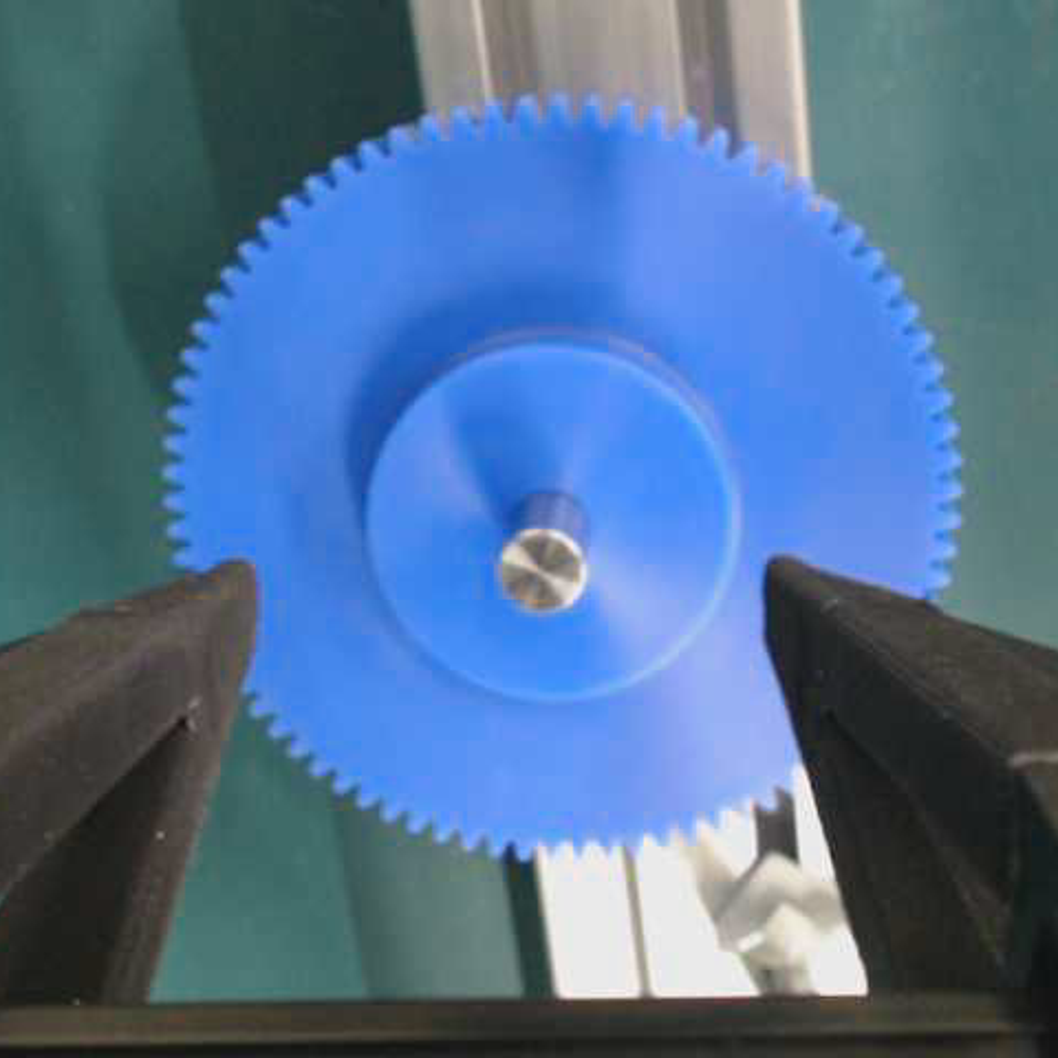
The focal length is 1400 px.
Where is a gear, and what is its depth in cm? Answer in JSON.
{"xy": [560, 364], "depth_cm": 19.8}
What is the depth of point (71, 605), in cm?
28.5
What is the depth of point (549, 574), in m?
0.190
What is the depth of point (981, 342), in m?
0.257
